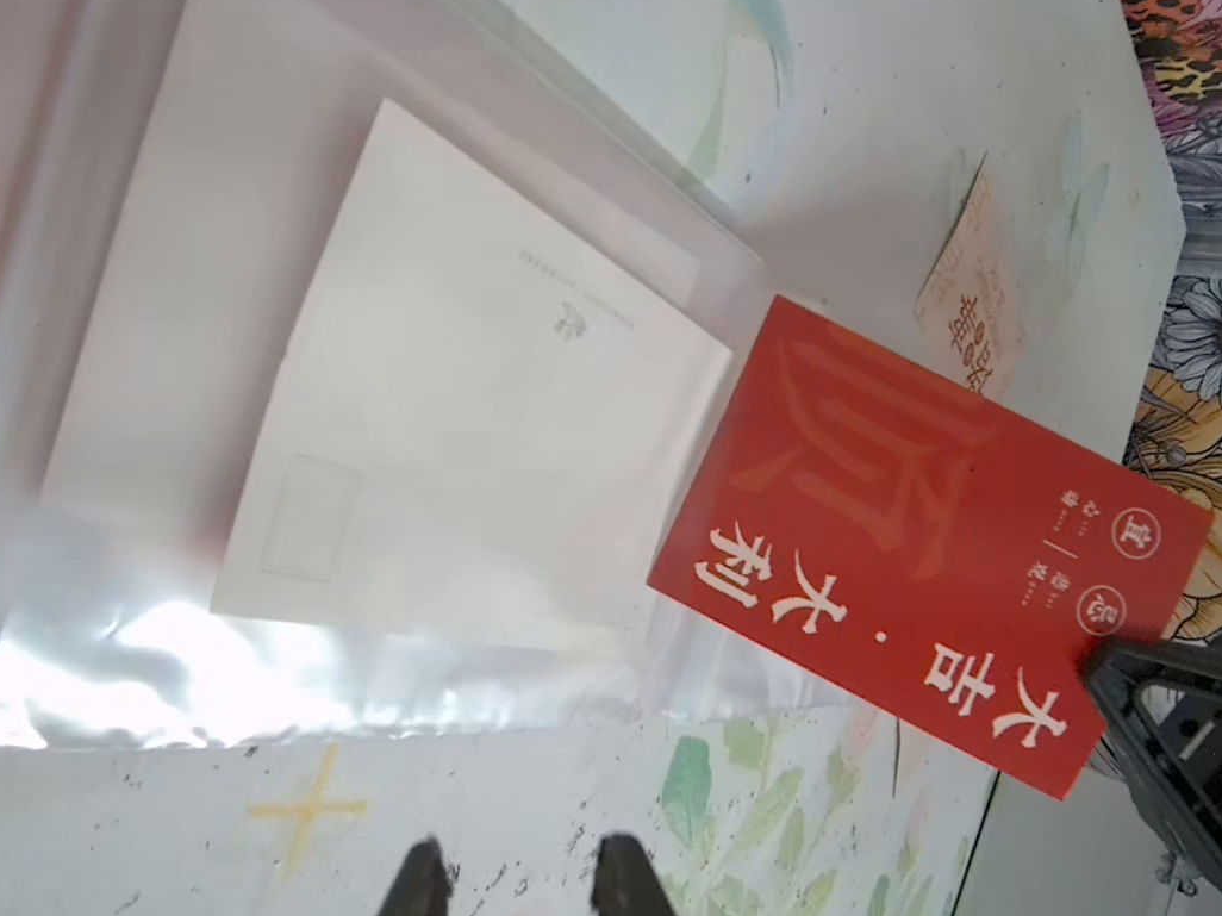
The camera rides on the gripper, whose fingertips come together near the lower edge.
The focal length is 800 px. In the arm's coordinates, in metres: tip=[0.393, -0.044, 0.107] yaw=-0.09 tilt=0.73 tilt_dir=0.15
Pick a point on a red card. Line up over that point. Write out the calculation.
Red card: pixel (903, 536)
Where the gripper would land: (233, 598)
Error right in the picture ≈ 0.181 m
Error up in the picture ≈ -0.024 m, ignoring height (the point only appears above the landing spot because of the viewpoint)
Picture right, in the arm's axes = (cos(yaw), sin(yaw)) = (cos(-0.09), sin(-0.09)) = (0.996, -0.090)
Picture up, in the arm's axes = (-sin(yaw), cos(yaw)) = (0.090, 0.996)
Move = error right * picture right + error up * picture up = 0.181 * (0.996, -0.090) + (-0.024) * (0.090, 0.996) = (0.178, -0.040) m
New position = tip + move = (0.393, -0.044) + (0.178, -0.040) = (0.571, -0.084) m
Distance to move = sqrt(0.178^2 + (-0.040)^2) = 0.182 m
Lined up before moving (within 0.02 m)? 0.182 >= 0.02, so no
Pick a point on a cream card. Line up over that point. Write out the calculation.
Cream card: pixel (498, 387)
Where the gripper would land: (233, 598)
Error right in the picture ≈ 0.066 m
Error up in the picture ≈ 0.030 m
Picture right, in the arm's axes = (cos(yaw), sin(yaw)) = (cos(-0.09), sin(-0.09)) = (0.996, -0.090)
Picture up, in the arm's axes = (-sin(yaw), cos(yaw)) = (0.090, 0.996)
Move = error right * picture right + error up * picture up = 0.066 * (0.996, -0.090) + 0.030 * (0.090, 0.996) = (0.068, 0.024) m
New position = tip + move = (0.393, -0.044) + (0.068, 0.024) = (0.461, -0.020) m
Distance to move = sqrt(0.068^2 + 0.024^2) = 0.072 m
Lined up before moving (within 0.02 m)? 0.072 >= 0.02, so no
